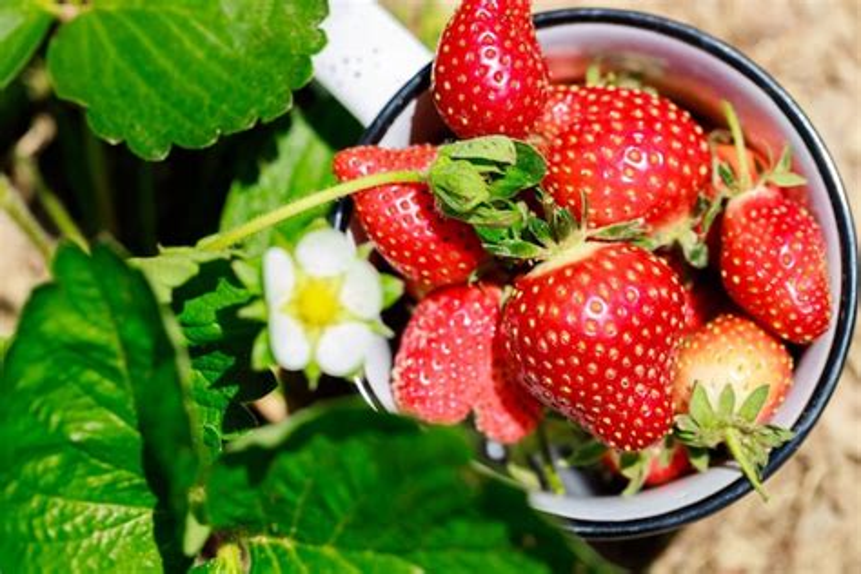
I'm curious how wide the ripe red strawberry @ 600,340 is.
[A] 6.4 centimeters [B] 3.4 centimeters
Answer:
[B]
I'd like to know the width of the enamel bowl interior.
[A] 38.3 centimeters [B] 80.4 centimeters [C] 8.7 centimeters [D] 18.2 centimeters
Answer:
[C]
How wide is the white strawberry flower, so I know how far to open the claw, in cm?
Answer:
2.3 centimeters
Please tell me the depth of the ripe red strawberry @ 600,340 as seen from the camera.
[A] 20.1 centimeters [B] 39.1 centimeters
Answer:
[B]
How much does the green stem @ 306,206 measure along its longest side?
[A] 3.8 centimeters [B] 0.4 centimeters [C] 1.8 centimeters [D] 0.8 centimeters
Answer:
[A]
